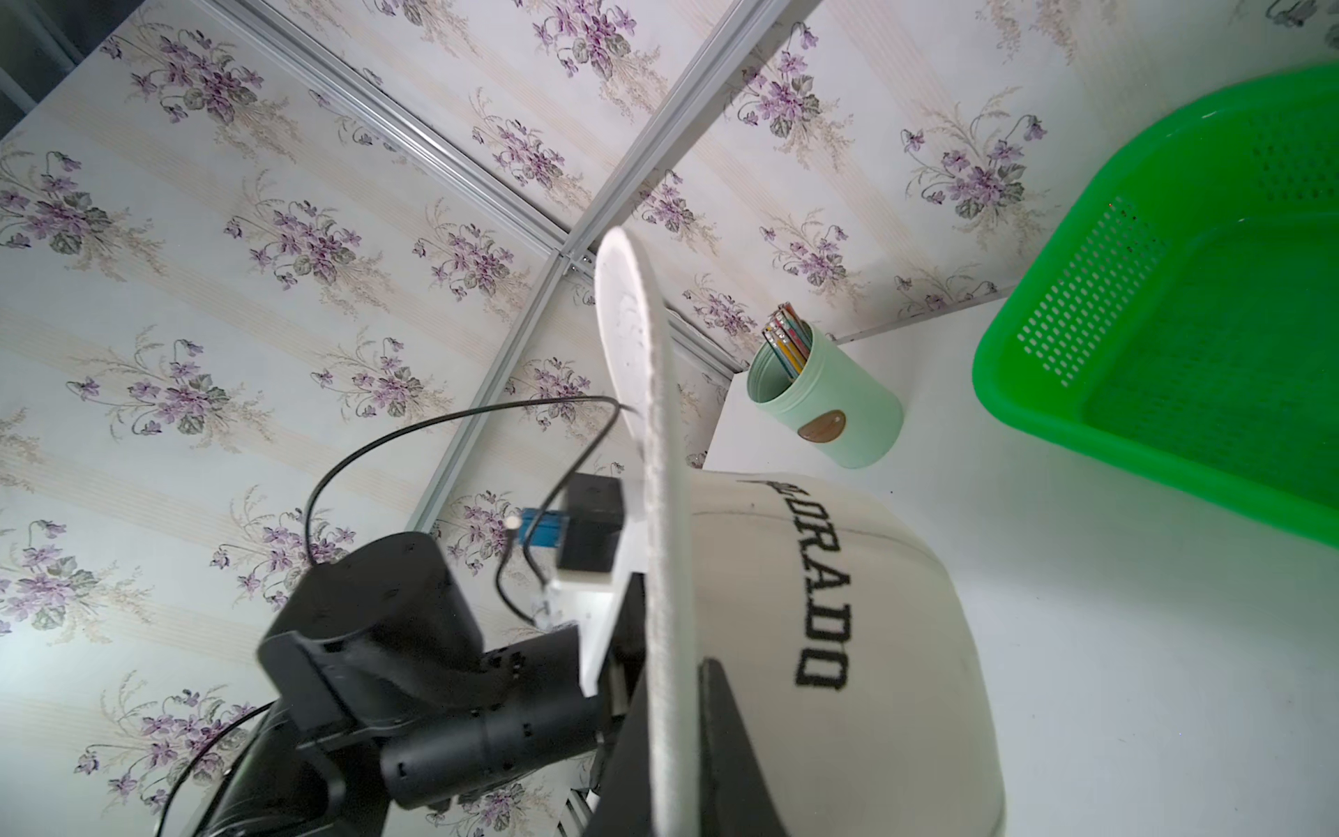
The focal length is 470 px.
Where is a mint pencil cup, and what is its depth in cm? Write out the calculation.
Location: (834, 405)
Opposite edges: (760, 348), (892, 443)
Size in the image = √((892 - 760)² + (443 - 348)²) = 163 px
Physical size ≈ 18.2 cm
Depth = focal length · physical size / size in the image = 470 · 18.2 / 163 = 52.5 cm
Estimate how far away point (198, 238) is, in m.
0.58
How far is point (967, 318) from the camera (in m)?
0.55
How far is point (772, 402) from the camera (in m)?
0.51
